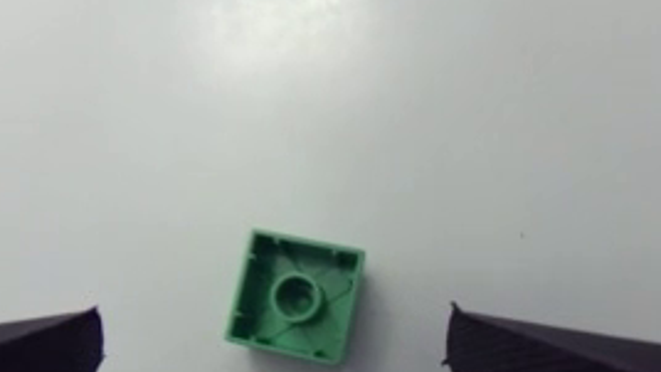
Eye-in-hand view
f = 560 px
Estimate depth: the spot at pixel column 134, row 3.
Its depth is about 0.205m.
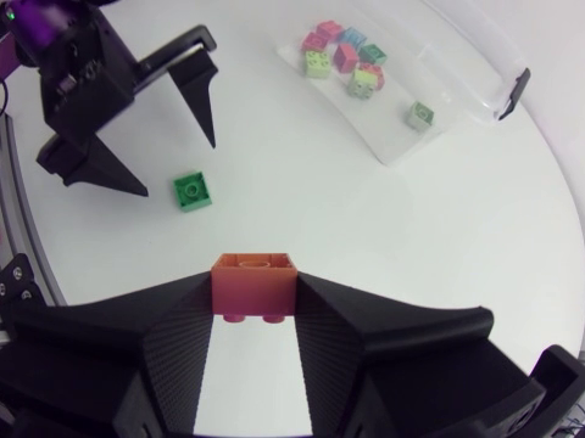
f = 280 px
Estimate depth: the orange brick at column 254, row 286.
Its depth is about 0.097m.
